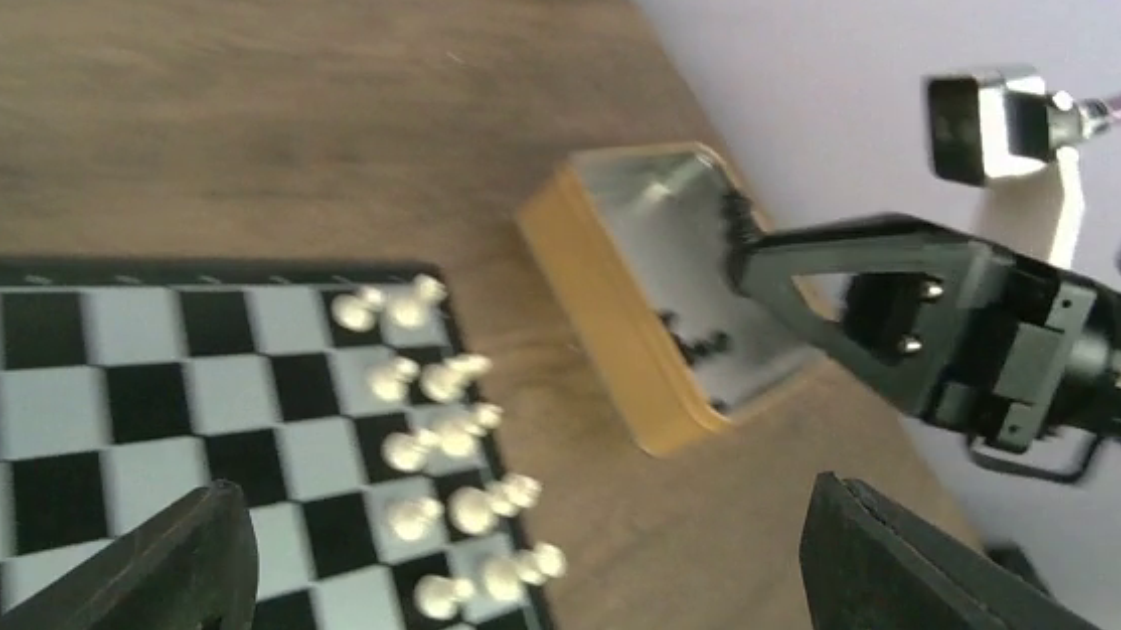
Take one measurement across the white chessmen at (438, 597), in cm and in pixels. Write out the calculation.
True size ≈ 2.2 cm
Opposite edges: (415, 597), (469, 597)
Size in pixels = 469 - 415 = 54 px
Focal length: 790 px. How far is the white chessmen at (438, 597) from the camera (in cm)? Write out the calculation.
Depth = focal length × true size / size in pixels = 790 × 2.2 / 54 = 32.2 cm
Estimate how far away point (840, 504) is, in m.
0.085
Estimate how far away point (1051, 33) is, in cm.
62.4
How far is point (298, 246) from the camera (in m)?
0.394
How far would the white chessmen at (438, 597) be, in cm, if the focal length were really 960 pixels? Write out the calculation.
Depth = focal length × true size / size in pixels = 960 × 2.2 / 54 = 39.1 cm
